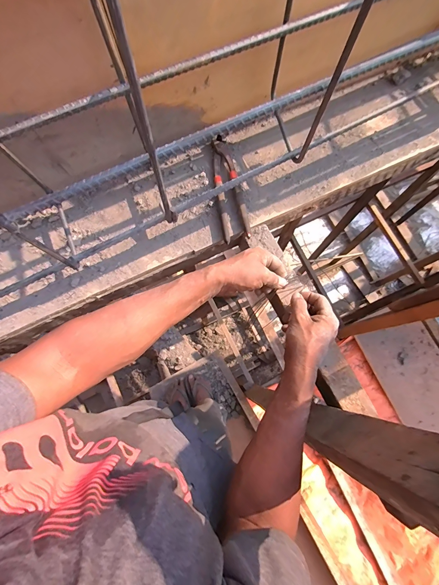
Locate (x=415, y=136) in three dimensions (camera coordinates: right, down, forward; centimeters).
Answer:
(38.6, -30.8, 53.8)

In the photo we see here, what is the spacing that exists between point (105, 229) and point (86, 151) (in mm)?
129

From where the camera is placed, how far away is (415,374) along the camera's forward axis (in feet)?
4.630

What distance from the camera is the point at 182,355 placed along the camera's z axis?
1474 millimetres

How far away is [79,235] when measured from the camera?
1.636 feet

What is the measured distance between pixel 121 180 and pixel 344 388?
1.786 feet

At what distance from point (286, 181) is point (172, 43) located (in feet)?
0.900

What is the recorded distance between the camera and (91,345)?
32.5 cm

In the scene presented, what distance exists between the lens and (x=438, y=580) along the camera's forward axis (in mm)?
1175

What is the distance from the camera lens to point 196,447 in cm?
45.7

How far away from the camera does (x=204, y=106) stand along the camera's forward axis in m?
0.465

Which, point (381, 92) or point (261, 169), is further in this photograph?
point (381, 92)

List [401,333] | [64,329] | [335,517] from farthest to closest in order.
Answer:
[401,333]
[335,517]
[64,329]

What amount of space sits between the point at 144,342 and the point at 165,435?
0.607 feet

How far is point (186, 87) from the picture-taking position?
42.8cm

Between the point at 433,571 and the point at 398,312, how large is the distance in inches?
46.96

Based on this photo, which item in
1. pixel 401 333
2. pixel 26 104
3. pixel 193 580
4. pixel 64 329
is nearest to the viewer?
pixel 193 580

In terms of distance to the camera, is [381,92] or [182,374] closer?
[381,92]

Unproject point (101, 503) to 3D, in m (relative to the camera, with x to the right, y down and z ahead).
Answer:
(-0.099, 0.177, 0.230)

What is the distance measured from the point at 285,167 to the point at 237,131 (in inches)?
4.80

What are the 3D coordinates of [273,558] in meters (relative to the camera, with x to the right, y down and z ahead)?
(0.052, 0.256, 0.263)

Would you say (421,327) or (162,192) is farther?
(421,327)

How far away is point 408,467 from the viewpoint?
0.221m
